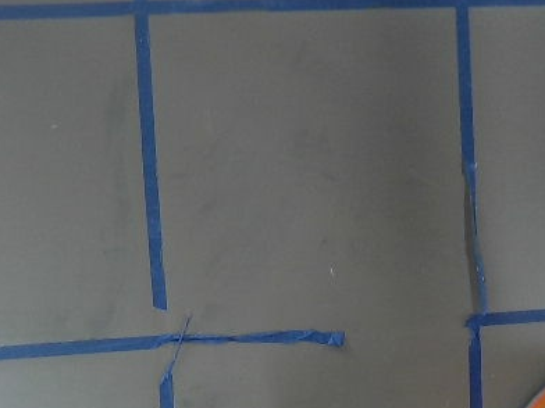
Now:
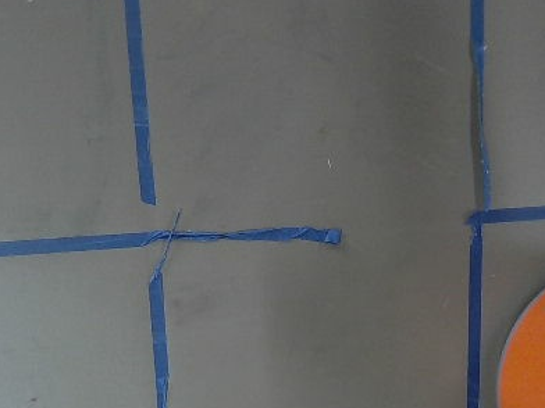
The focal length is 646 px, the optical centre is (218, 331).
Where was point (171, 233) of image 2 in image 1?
[181, 337]
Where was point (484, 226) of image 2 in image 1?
[482, 329]
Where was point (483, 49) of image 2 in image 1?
[474, 166]
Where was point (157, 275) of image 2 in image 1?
[168, 376]
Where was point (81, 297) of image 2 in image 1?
[94, 397]
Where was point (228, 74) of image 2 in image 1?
[236, 189]
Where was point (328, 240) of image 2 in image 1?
[332, 342]
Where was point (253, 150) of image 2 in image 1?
[260, 259]
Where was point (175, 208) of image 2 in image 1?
[186, 313]
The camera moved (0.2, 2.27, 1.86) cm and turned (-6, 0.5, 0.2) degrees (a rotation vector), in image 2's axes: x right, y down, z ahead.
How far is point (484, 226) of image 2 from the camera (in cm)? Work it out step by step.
Same point in image 1: (482, 329)
Lens distortion: small
Without the rotation = (482, 329) rotated by (6, -0.5, -0.2) degrees = (477, 260)
Parallax in y = 260 - 226 = 34 px
Pixels from centre = 260 - 331 = -71 px
Depth = (focal length × move down - pixels from centre × move ahead) / parallax = (646 × 2.27 - (-71) × 1.86) / 34 = (1466.42 - (-132.06)) / 34 = 1598.48 / 34 = 47.0 cm
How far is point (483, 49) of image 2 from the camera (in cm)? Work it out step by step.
Same point in image 1: (474, 166)
Lens distortion: small
Without the rotation = (474, 166) rotated by (6, -0.5, -0.2) degrees = (475, 91)
Parallax in y = 91 - 49 = 42 px
Pixels from centre = 91 - 331 = -240 px
Depth = (focal length × move down - pixels from centre × move ahead) / parallax = (646 × 2.27 - (-240) × 1.86) / 42 = (1466.42 - (-446.4)) / 42 = 1912.82 / 42 = 45.5 cm
